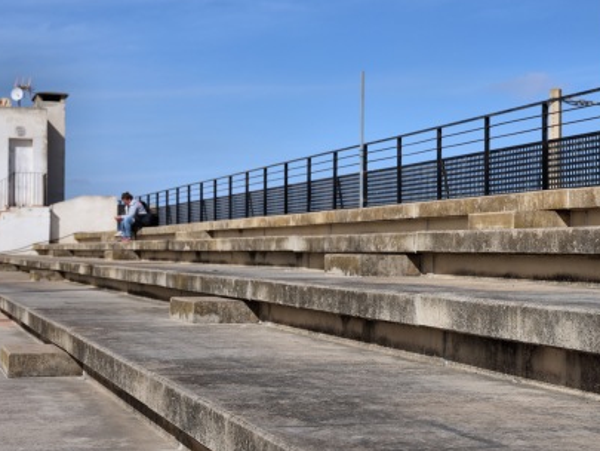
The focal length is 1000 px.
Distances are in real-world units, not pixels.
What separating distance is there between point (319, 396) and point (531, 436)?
106 centimetres

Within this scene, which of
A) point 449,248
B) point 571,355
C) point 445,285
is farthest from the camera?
point 449,248

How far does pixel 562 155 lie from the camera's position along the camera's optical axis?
432 inches

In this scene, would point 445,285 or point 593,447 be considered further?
point 445,285

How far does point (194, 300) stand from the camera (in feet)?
24.9

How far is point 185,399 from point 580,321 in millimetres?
1539

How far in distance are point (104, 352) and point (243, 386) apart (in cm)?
170

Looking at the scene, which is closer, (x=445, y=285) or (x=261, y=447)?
(x=261, y=447)

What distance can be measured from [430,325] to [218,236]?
50.4ft

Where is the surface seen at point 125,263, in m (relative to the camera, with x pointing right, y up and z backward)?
(-2.82, -0.61, -16.18)

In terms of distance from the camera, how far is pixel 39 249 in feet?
104

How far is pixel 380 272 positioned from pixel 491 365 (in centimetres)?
373

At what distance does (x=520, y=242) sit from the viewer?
642cm

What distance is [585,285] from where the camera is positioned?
19.3 ft

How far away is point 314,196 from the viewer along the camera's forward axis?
1985cm

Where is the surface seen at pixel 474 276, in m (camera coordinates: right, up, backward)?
(1.29, -0.38, -7.30)

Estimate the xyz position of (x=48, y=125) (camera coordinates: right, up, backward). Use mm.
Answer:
(-9301, 3693, -37170)

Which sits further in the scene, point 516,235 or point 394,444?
point 516,235

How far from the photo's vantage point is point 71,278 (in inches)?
689

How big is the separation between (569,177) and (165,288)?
4554 millimetres

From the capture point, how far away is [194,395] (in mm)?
3897

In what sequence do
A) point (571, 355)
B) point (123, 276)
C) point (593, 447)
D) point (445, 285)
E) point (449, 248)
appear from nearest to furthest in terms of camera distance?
point (593, 447) < point (571, 355) < point (445, 285) < point (449, 248) < point (123, 276)

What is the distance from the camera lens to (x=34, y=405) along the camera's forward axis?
19.3ft
